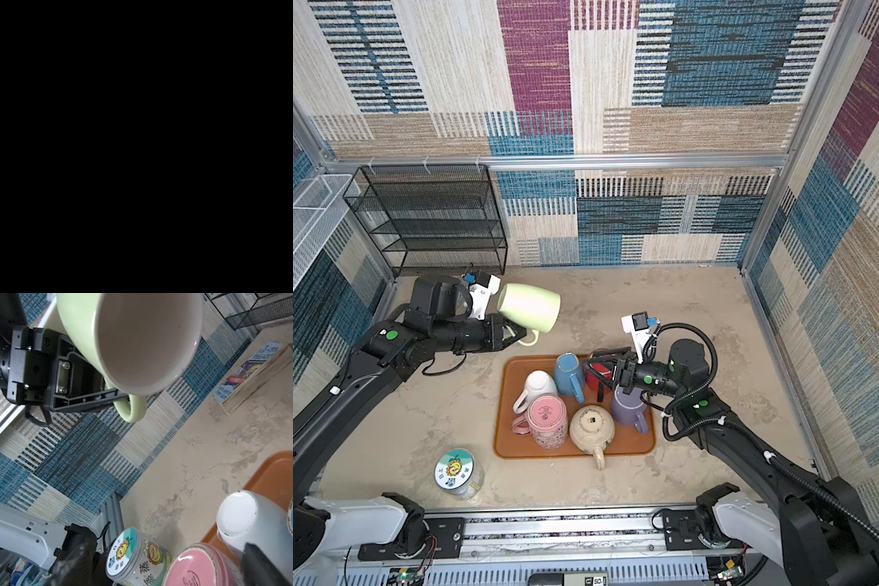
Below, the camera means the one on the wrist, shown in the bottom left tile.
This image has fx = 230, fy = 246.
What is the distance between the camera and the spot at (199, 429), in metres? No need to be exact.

0.64m

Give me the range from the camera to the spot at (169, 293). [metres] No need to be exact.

0.14m

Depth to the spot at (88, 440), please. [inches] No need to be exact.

30in

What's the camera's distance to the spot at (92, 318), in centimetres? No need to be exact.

12cm

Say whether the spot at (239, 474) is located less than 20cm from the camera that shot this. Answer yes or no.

no

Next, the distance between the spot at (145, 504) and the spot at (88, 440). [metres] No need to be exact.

0.28m

